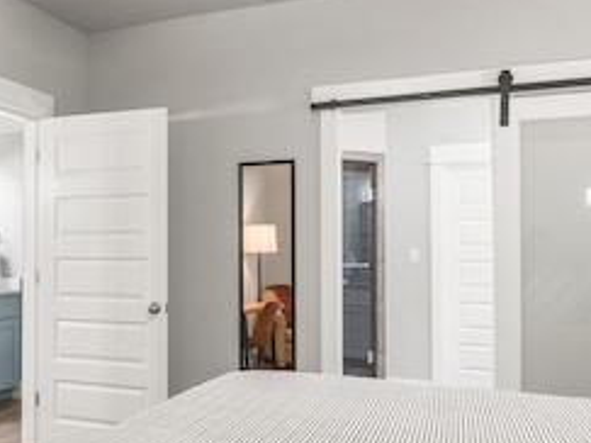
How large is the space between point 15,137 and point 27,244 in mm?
1697

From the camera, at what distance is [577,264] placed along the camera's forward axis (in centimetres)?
380

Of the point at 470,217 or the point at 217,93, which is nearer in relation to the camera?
the point at 217,93

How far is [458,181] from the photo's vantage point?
5832mm

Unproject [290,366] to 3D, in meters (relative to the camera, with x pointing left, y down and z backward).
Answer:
(0.05, 0.83, -3.96)

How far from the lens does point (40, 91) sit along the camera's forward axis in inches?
152

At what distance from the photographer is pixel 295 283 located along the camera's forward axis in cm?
400

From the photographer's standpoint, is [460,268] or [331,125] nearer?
[331,125]

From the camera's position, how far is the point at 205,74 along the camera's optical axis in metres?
4.23

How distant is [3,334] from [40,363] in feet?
4.43

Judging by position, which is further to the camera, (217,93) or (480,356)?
(480,356)

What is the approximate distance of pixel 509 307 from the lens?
12.5 ft

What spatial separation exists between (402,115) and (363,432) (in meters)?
4.43

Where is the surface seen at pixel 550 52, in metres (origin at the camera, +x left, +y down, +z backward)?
(-1.17, -0.79, -3.86)

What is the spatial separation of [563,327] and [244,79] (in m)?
2.13

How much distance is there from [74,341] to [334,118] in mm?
1914

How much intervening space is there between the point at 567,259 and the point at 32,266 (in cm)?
282

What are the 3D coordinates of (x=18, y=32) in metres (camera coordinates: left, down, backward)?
(1.54, -1.05, -3.69)

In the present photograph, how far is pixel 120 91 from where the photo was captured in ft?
14.3

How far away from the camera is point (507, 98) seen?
387 centimetres

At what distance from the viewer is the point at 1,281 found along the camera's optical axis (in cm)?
513
